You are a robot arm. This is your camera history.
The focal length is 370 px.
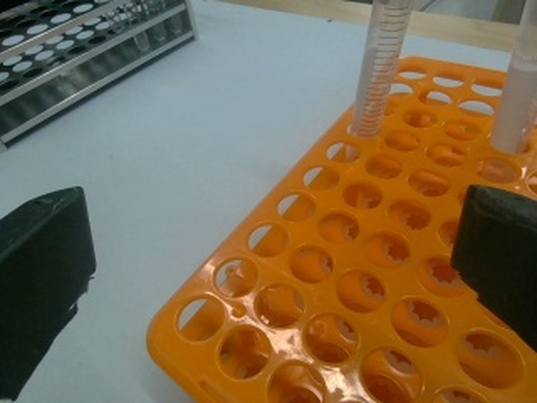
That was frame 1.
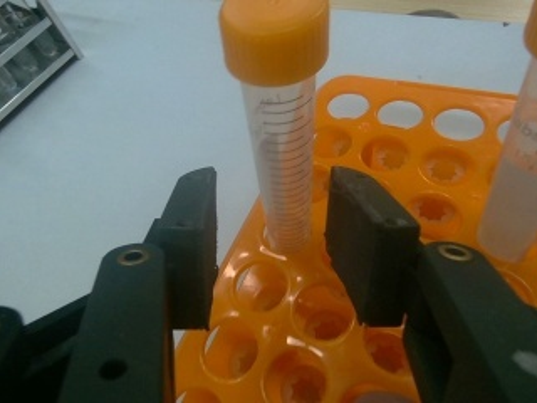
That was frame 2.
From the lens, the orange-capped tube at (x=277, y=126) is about 0.084 m away.
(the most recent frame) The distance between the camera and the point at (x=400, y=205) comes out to 0.082 m.
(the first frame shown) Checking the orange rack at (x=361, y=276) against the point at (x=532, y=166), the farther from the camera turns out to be the point at (x=532, y=166).
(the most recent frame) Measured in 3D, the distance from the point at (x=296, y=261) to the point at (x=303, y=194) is 0.034 m.
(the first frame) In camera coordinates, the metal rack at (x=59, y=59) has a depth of 0.326 m.
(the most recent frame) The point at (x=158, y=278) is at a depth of 0.064 m.
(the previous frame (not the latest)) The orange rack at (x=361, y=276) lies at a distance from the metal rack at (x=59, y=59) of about 0.333 m.
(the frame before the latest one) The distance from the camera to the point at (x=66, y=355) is 0.186 m.
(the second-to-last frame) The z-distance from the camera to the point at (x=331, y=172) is 0.188 m.
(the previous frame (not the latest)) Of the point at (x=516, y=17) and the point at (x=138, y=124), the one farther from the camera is the point at (x=516, y=17).
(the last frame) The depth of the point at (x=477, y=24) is 0.247 m.
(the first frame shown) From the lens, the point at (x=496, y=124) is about 0.179 m away.
